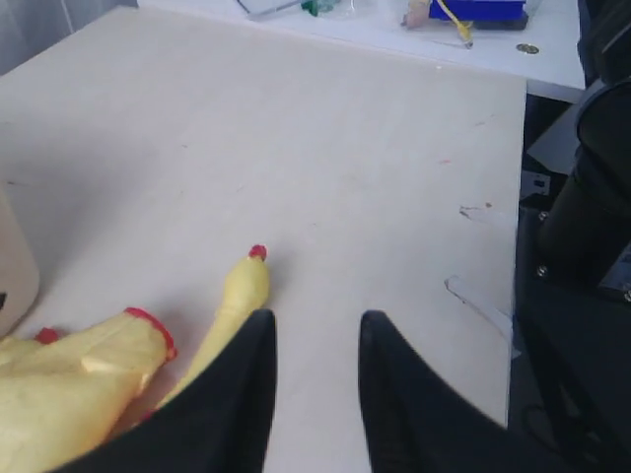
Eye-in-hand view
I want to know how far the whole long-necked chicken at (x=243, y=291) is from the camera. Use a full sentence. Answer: Looking through the camera, the whole long-necked chicken at (x=243, y=291) is about 377 mm away.
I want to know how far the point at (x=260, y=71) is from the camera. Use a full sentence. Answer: Looking through the camera, the point at (x=260, y=71) is about 721 mm away.
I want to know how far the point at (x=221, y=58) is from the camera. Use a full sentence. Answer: Looking through the camera, the point at (x=221, y=58) is about 747 mm away.
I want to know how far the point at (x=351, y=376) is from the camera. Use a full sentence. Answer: Looking through the camera, the point at (x=351, y=376) is about 372 mm away.
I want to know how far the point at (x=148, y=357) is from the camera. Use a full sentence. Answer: Looking through the camera, the point at (x=148, y=357) is about 327 mm away.
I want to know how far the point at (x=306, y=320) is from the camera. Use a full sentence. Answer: Looking through the camera, the point at (x=306, y=320) is about 409 mm away.
